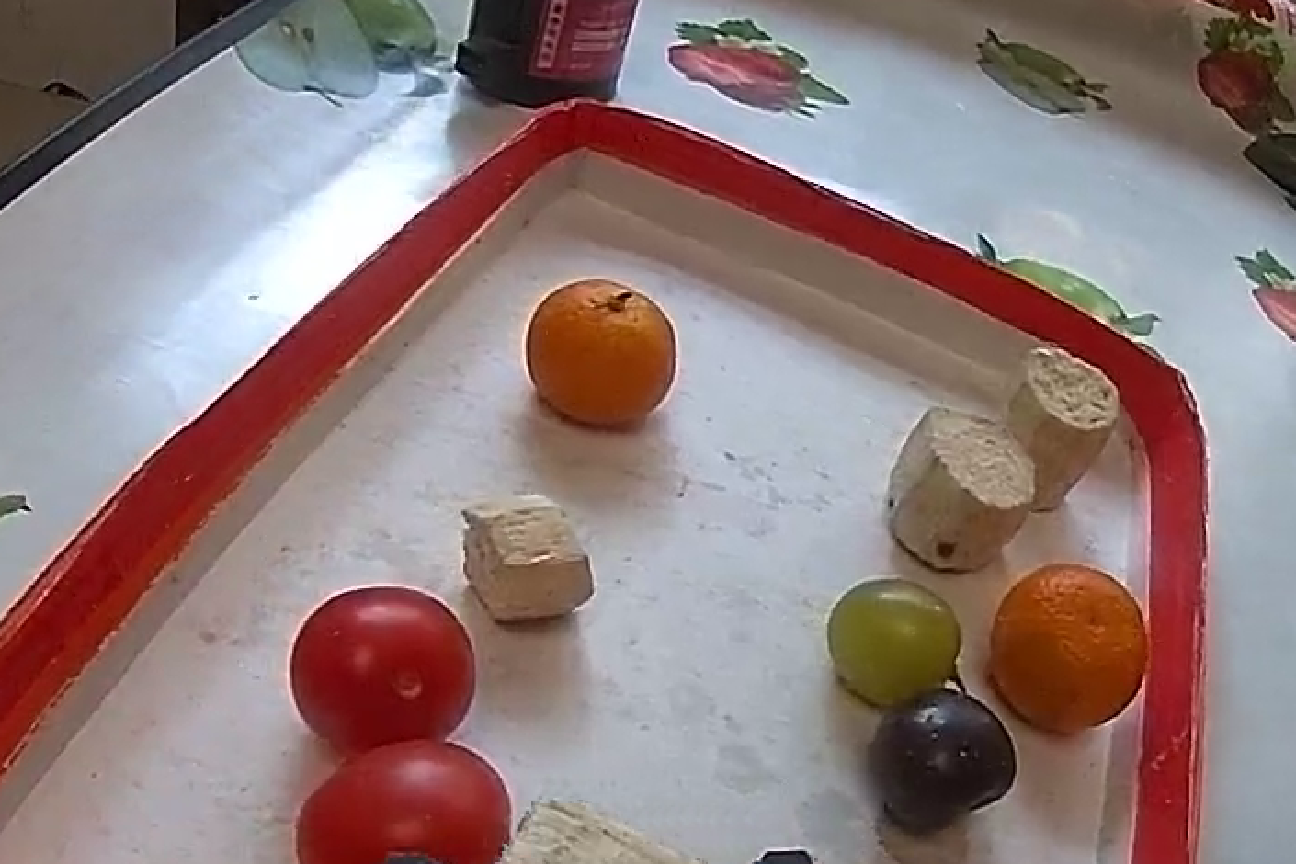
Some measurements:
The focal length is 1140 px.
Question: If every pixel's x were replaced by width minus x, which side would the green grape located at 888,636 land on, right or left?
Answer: left

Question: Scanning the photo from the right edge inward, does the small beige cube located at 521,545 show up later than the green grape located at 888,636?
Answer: yes

